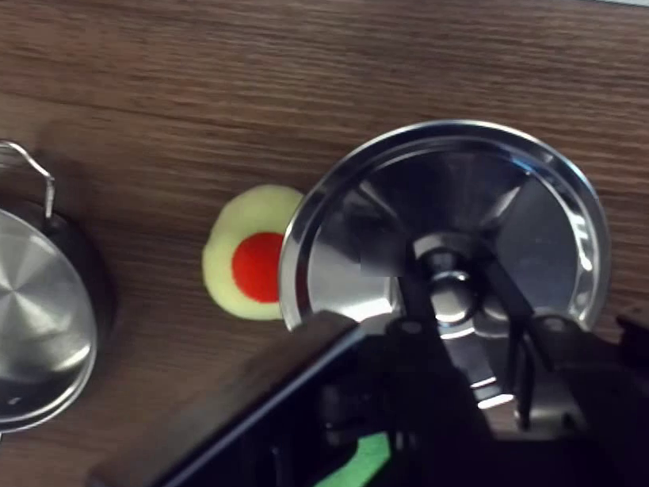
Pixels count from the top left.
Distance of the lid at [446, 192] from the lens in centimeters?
17.1 cm
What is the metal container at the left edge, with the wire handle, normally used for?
It is normally used for cooking food.
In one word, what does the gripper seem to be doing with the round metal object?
Grasping
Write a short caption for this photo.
Gripper over a shiny metal lid
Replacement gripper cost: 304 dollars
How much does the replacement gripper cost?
304 dollars
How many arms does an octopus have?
Eight
